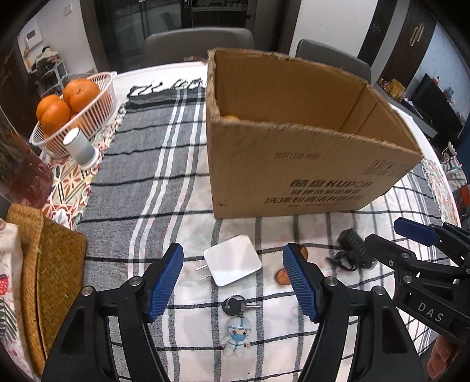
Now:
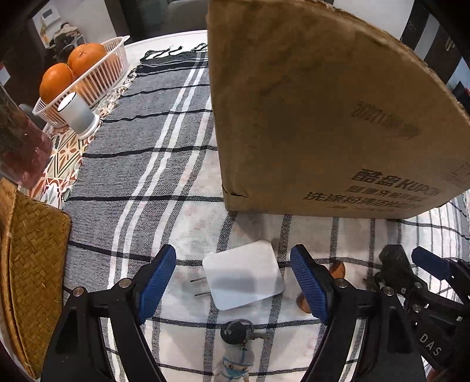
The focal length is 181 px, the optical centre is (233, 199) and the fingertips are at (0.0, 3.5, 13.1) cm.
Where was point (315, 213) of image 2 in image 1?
[278, 213]
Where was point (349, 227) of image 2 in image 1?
[308, 221]
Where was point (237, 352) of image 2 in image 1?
[237, 319]
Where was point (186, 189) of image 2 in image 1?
[184, 206]
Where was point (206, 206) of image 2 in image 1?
[200, 217]
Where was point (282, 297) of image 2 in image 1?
[263, 276]
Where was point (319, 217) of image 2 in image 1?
[283, 216]
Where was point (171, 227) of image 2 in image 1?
[175, 235]
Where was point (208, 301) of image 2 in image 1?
[210, 284]
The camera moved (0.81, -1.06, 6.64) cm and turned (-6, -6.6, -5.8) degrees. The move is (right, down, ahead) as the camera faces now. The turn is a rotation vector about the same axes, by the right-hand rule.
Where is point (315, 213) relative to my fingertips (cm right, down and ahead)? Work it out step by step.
Same point in image 1: (278, 213)
Lens distortion: too large to triangulate
Depth by eye ≈ 14.7 cm
Right of the camera ≈ 7.3 cm
Down from the camera ≈ 1.2 cm
From the fingertips = (right, down, depth) − fingertips = (7.3, 1.2, 14.7) − (0.0, 3.5, 13.1) = (7.3, -2.3, 1.6) cm
Between the fingers? no
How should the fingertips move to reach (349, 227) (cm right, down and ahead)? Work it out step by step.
Same point in image 1: (308, 221)
Lens distortion: too large to triangulate
Depth by eye ≈ 15.5 cm
Right of the camera ≈ 11.8 cm
Down from the camera ≈ 2.8 cm
From the fingertips = (right, down, depth) − fingertips = (11.8, 2.8, 15.5) − (0.0, 3.5, 13.1) = (11.8, -0.7, 2.4) cm
Between the fingers? no
